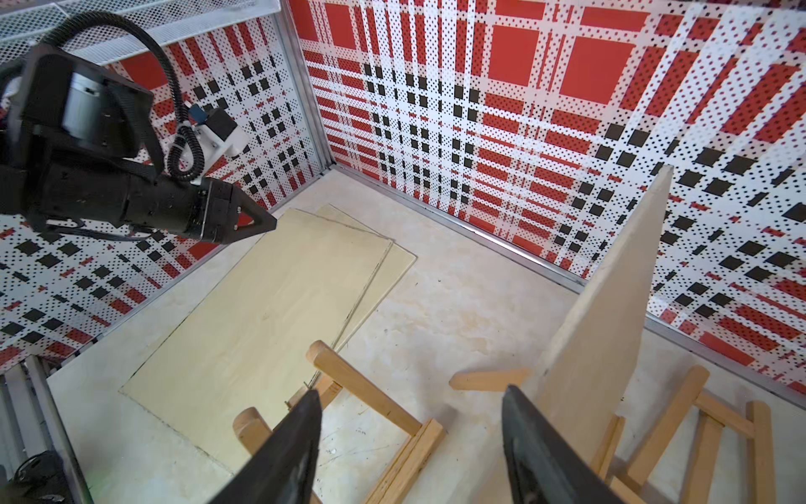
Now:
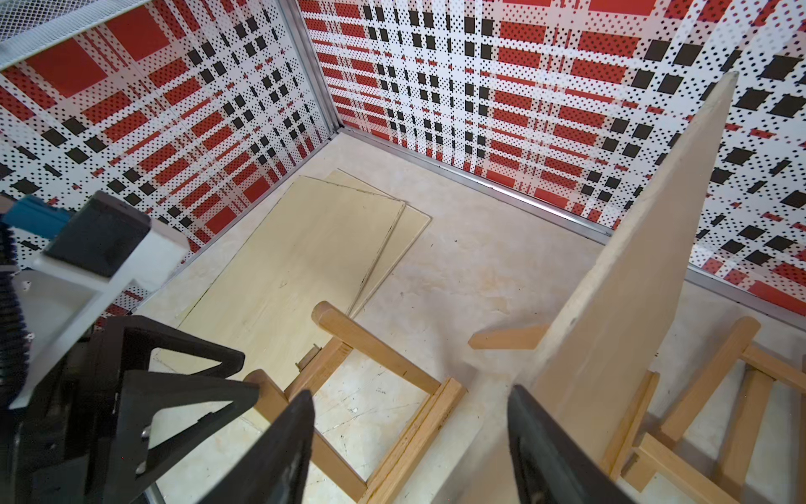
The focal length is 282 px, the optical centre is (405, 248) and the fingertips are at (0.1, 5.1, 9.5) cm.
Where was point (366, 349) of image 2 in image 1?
[352, 387]
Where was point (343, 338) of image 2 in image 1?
[334, 377]
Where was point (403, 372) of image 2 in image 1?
[387, 411]
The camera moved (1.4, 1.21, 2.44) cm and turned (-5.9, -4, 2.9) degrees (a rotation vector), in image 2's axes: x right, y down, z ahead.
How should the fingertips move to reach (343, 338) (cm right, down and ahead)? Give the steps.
Match in image 1: (334, 377)
Lens distortion: small
With the camera's turn undone = (334, 377) rotated by (5.9, 4, -2.9) degrees = (363, 345)
Parallax in x = 363 − 343 = 20 px
Pixels from centre = 363 − 405 = -42 px
Depth = (focal length × move right − pixels from centre × move ahead) ÷ parallax = (282 × 1.4 − (-42) × 2.44) ÷ 20 = (394.8 − (-102.48)) ÷ 20 = 497.28 ÷ 20 = 24.9 cm
Right of the camera ≈ -5.5 cm
Down from the camera ≈ 7.4 cm
Offset = (right, down, depth) − fingertips = (-5.5, 7.4, 24.9) − (0.1, 5.1, 9.5) = (-5.6, 2.3, 15.4) cm
If I closed now, would that point be between the fingertips? no
